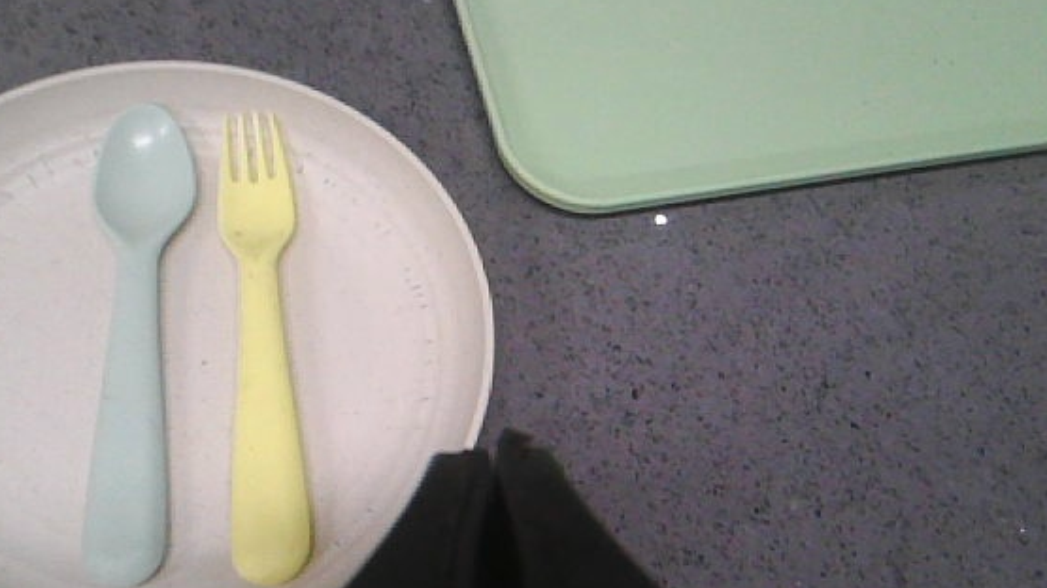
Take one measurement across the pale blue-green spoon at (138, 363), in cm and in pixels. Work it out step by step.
Physical size ≈ 15.9 cm
Opposite edges: (132, 585), (147, 105)
Size in pixels = √((147 − 132)² + (585 − 105)²) = 480 px
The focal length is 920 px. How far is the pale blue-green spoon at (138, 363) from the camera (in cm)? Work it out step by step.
Depth = focal length × physical size / size in pixels = 920 × 15.9 / 480 = 30.5 cm
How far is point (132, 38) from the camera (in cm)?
35.4
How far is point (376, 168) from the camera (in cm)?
32.2
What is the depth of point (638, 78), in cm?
37.5
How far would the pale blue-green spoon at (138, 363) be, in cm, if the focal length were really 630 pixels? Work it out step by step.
Depth = focal length × physical size / size in pixels = 630 × 15.9 / 480 = 20.9 cm
